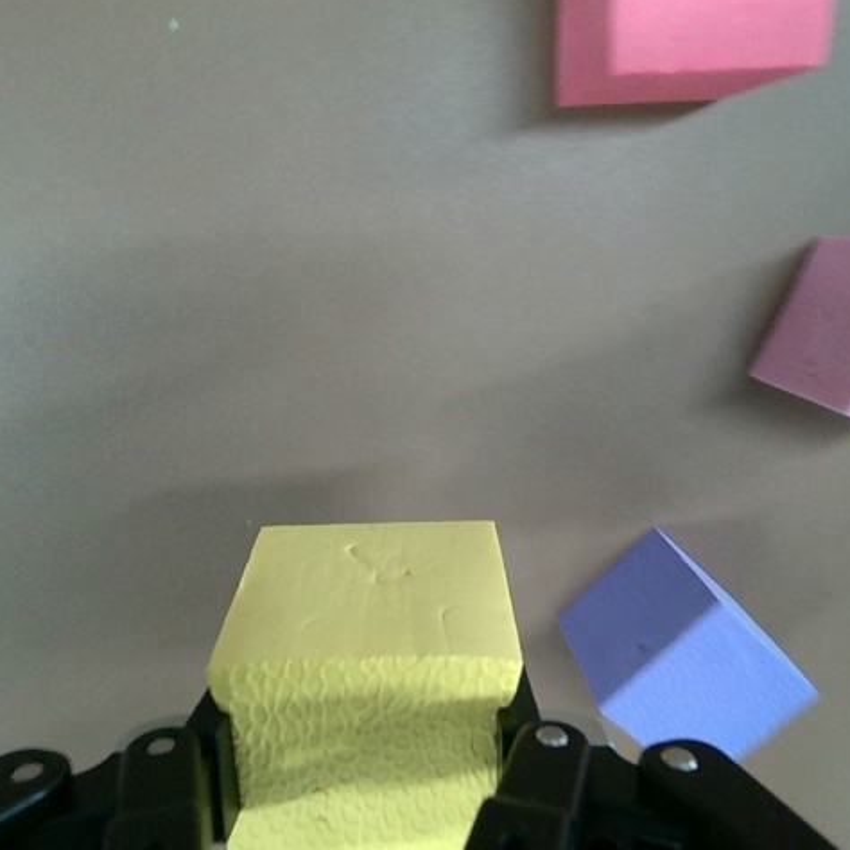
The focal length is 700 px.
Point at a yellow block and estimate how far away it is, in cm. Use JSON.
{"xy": [366, 662], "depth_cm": 11.9}
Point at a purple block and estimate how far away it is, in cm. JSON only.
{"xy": [676, 662], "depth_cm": 24.7}
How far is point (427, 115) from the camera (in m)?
0.239
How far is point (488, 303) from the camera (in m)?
0.260
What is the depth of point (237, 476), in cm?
27.2
